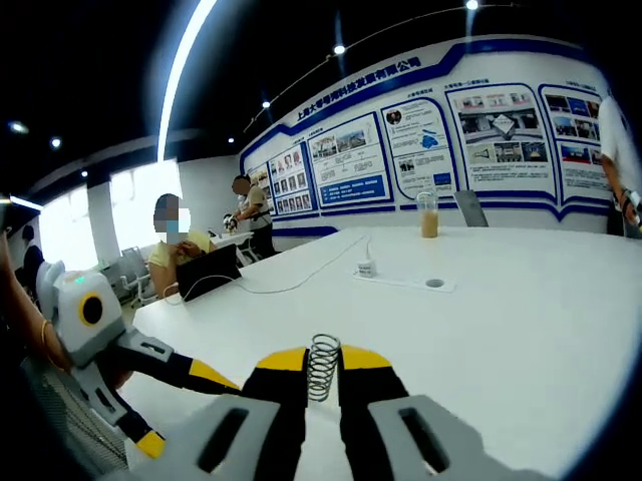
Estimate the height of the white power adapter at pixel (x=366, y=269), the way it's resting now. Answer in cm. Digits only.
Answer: 3.7
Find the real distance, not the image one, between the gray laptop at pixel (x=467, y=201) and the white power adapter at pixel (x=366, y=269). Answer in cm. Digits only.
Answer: 88.4
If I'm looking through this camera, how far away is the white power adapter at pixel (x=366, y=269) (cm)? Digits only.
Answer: 49.5
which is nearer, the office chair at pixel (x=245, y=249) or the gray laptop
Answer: gray laptop
